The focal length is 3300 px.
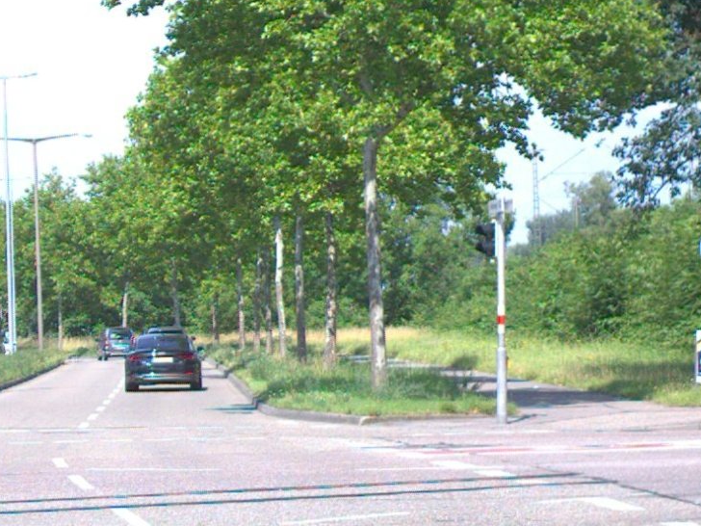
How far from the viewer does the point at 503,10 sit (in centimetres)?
5349

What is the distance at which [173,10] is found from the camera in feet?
191

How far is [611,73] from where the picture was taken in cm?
5565

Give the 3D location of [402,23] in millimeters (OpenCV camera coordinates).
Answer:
(837, -3874, 53903)

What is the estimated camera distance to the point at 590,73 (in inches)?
2191

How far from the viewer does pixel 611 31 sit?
55.1m

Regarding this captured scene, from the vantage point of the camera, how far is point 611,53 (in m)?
57.1

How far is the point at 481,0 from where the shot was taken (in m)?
55.0

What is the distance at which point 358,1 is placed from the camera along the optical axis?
59699 mm

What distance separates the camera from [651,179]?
65668 millimetres
